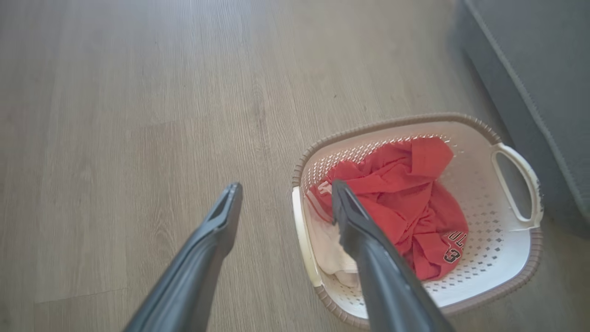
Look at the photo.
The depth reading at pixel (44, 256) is 41cm.
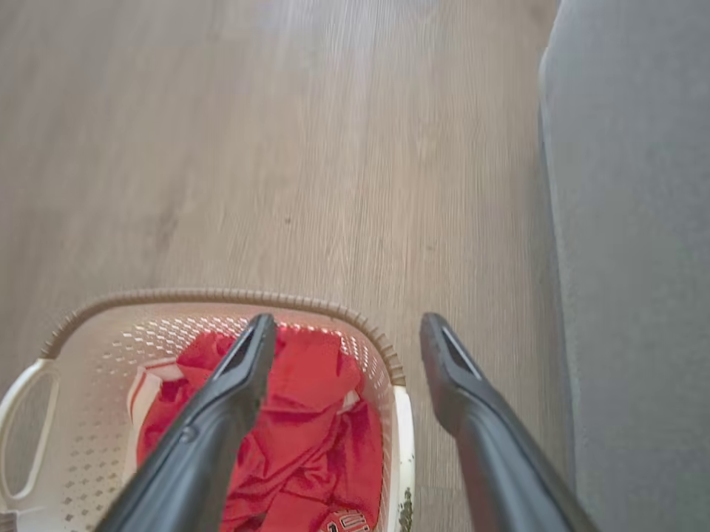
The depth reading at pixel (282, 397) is 31cm.
